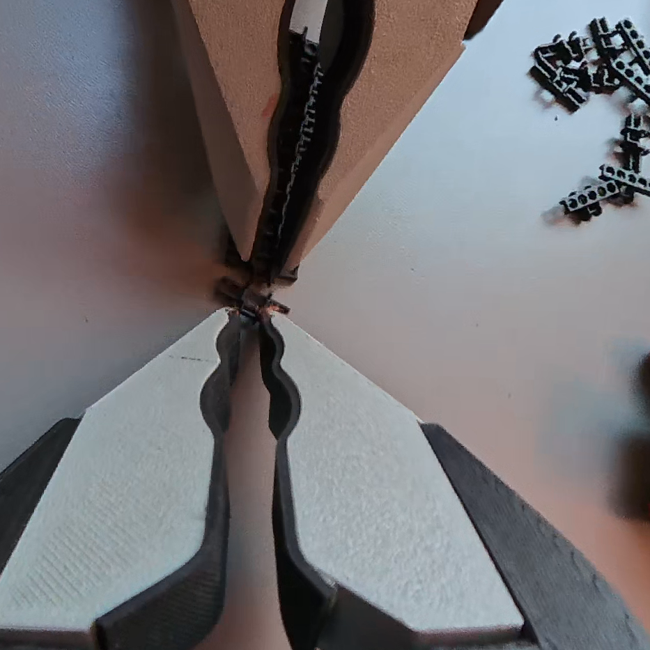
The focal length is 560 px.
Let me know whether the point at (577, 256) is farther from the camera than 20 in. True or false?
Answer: false
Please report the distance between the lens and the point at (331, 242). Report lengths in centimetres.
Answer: 16.8 cm
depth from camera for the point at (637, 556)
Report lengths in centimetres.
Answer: 17.7 cm
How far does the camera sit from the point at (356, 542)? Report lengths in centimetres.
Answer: 7.4 cm
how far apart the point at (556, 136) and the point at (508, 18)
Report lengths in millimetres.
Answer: 43 mm
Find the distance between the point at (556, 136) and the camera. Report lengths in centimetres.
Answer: 20.3 cm
